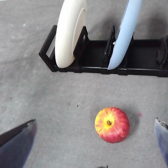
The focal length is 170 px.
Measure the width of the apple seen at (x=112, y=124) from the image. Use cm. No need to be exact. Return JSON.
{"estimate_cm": 7}

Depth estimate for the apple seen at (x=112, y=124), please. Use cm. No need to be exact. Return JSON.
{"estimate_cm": 34}

